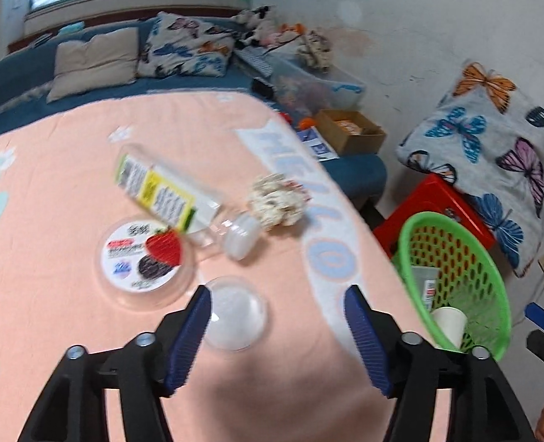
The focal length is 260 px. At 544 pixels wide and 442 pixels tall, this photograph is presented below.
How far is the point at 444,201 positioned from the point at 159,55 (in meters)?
1.670

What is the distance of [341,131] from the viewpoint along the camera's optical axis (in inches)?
37.35

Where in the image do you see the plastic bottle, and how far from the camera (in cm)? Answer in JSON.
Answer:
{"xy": [177, 200], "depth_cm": 20.7}

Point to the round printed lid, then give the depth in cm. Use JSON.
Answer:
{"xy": [144, 260], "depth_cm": 19.5}

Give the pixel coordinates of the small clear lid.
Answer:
[237,314]

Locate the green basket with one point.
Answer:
(480, 341)

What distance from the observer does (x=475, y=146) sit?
1.791 ft

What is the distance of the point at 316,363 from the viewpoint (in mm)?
186

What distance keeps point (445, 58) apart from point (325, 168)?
0.688 meters

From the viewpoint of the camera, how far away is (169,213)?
0.690ft

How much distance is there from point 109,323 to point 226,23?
1.981 metres

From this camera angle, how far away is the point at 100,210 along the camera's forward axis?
235 millimetres

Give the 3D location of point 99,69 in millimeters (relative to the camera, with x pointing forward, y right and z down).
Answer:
(1081, -1049, -925)

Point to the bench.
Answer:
(48,337)

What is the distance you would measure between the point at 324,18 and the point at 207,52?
0.757 m

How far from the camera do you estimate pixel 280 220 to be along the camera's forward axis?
24.1 cm

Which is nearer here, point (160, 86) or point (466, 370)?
point (466, 370)

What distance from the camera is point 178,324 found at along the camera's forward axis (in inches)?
3.28

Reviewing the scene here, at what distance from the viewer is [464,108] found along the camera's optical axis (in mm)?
573

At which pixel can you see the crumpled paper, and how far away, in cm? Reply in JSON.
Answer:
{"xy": [277, 202], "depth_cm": 24.1}

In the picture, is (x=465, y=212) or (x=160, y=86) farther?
(x=160, y=86)

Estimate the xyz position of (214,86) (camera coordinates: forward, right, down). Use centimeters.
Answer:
(126.4, -32.2, -75.1)

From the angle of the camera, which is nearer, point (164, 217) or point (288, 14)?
point (164, 217)
